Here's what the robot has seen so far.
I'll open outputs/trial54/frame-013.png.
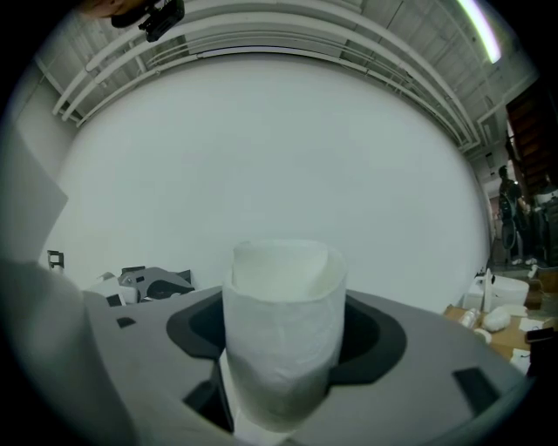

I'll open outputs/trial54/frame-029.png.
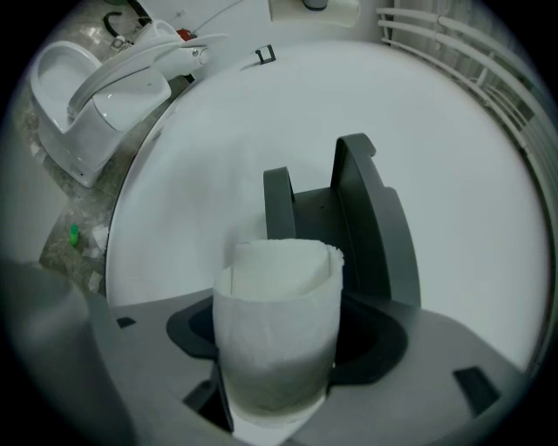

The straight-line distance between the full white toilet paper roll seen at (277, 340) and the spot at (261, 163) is 23.4 cm.
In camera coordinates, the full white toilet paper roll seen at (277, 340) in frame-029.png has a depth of 5.2 cm.
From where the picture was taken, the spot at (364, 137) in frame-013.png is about 39.7 cm away.
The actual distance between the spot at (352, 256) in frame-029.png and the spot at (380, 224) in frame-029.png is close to 8.5 cm.
